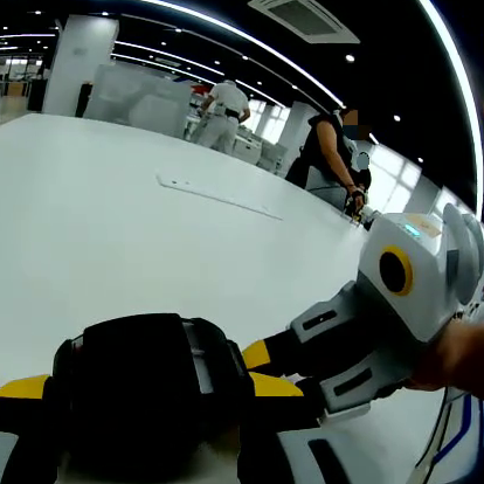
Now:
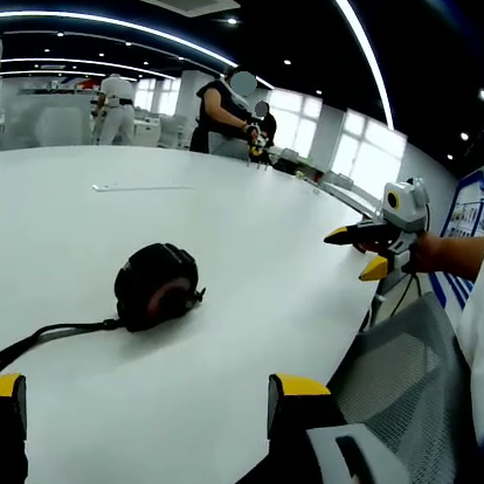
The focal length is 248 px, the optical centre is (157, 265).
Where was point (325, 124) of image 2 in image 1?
[419, 196]
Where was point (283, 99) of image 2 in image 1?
[384, 158]
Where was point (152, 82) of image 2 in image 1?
[262, 105]
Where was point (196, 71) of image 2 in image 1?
[307, 105]
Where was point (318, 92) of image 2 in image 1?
[419, 160]
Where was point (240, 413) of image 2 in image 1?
out of view
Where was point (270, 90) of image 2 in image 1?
[374, 145]
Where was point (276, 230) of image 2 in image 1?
hidden
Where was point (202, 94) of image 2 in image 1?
[315, 123]
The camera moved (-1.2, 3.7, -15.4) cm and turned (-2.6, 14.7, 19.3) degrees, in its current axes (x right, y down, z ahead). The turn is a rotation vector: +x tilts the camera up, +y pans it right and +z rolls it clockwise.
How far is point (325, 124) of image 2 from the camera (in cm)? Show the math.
In image 1: (419, 196)
Lens distortion: too large to triangulate
Depth by eye ~ 410.4 cm
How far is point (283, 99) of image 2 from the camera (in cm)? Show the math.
In image 1: (384, 158)
Lens distortion: too large to triangulate
Depth by eye ~ 471.0 cm
